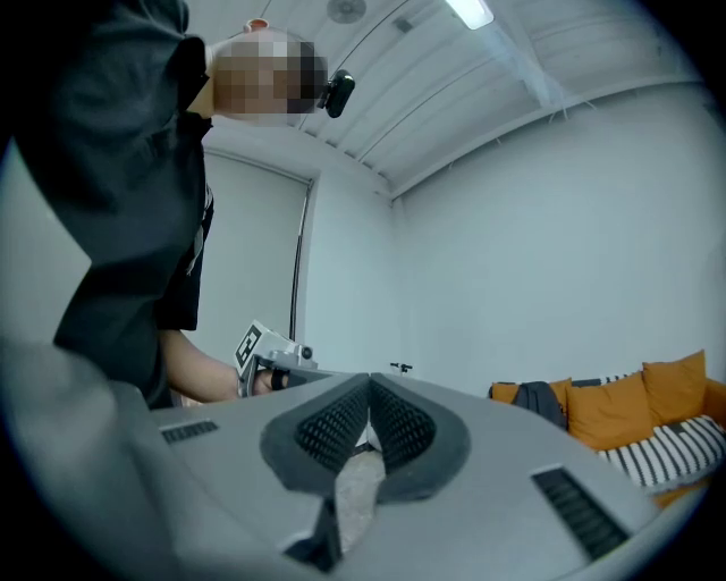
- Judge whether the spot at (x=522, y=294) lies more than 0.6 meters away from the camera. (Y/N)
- Y
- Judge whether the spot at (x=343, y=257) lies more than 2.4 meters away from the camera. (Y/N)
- N
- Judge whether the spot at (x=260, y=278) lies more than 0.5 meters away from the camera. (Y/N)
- Y
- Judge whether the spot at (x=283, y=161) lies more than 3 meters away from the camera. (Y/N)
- N
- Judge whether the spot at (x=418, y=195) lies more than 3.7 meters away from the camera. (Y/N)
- N
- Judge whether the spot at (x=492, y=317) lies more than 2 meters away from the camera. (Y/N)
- N
